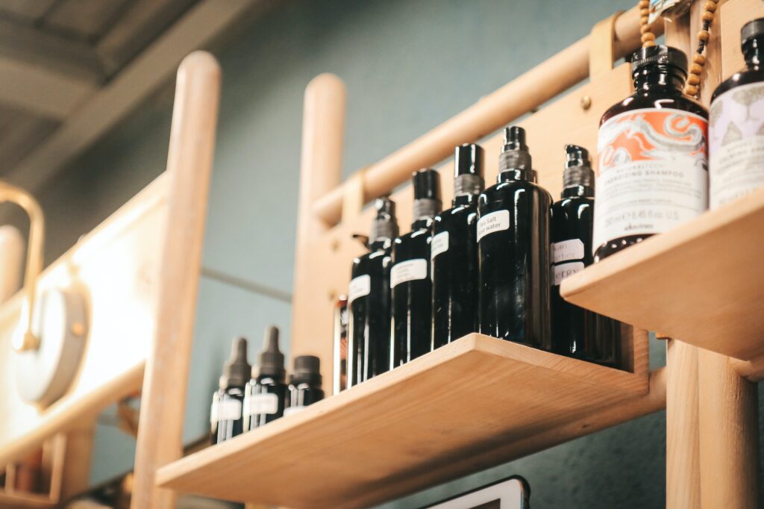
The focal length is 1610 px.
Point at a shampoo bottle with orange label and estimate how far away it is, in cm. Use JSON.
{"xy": [650, 156], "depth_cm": 119.8}
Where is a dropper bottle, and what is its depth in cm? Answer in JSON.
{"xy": [230, 394], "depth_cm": 168.1}
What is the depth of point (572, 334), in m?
1.355
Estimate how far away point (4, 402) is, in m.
2.282
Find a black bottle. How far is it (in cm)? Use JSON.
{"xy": [574, 260], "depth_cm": 136.7}
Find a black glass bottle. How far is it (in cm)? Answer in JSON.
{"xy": [514, 250], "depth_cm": 134.7}
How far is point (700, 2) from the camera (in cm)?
138.3
